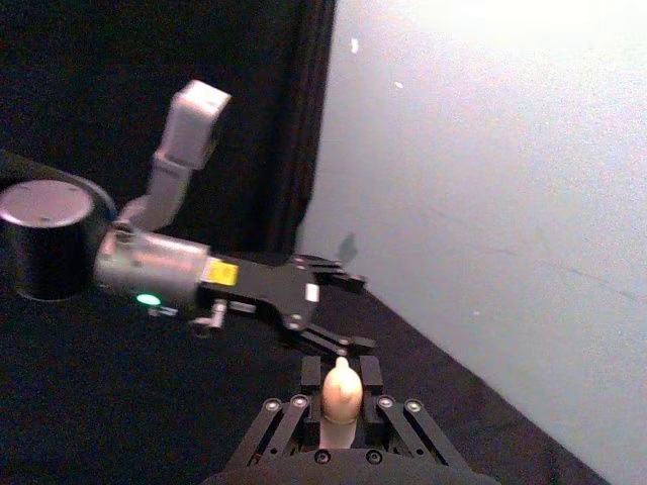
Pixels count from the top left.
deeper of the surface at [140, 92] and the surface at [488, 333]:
The surface at [140, 92].
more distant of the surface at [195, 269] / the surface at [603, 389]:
The surface at [603, 389].
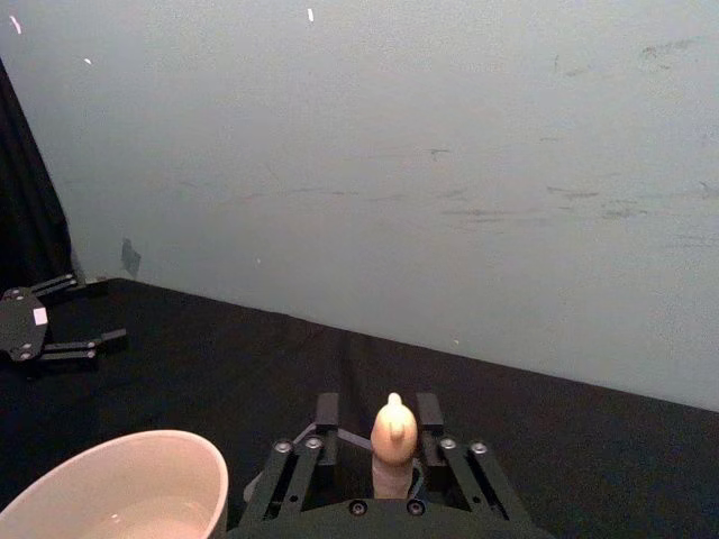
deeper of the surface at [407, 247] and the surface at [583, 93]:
The surface at [407, 247].
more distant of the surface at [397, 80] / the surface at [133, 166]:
The surface at [133, 166].
